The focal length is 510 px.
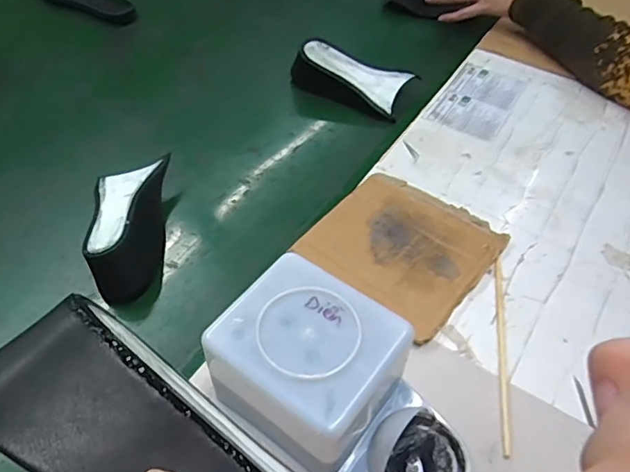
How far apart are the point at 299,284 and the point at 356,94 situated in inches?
15.19

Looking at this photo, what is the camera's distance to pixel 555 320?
0.46 metres

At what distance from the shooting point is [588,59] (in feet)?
2.18

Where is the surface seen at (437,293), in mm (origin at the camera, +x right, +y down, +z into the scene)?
(109, 52, 462)

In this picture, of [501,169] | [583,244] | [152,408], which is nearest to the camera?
[152,408]

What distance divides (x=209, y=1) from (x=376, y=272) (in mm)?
613

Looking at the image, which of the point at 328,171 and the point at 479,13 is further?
the point at 479,13

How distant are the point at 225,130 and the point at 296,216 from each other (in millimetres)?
170

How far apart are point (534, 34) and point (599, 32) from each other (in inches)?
3.52

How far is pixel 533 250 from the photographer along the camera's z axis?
20.11 inches

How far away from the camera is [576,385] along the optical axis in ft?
1.38

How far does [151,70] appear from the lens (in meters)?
0.72

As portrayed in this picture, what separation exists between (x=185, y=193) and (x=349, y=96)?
25.0 cm

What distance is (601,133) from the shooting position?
2.097 ft

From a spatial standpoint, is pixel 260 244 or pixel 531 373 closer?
pixel 531 373

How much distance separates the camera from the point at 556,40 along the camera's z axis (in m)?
0.70

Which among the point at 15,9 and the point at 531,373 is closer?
the point at 531,373

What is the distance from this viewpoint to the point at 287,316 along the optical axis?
0.33 m

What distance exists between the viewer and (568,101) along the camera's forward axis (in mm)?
675

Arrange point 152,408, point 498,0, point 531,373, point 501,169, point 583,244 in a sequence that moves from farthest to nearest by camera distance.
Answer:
point 498,0, point 501,169, point 583,244, point 531,373, point 152,408

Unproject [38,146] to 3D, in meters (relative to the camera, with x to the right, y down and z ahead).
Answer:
(-0.327, -0.104, 0.599)

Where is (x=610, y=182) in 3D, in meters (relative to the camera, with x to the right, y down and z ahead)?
(0.322, -0.058, 0.580)

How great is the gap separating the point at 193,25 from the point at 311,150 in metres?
0.35
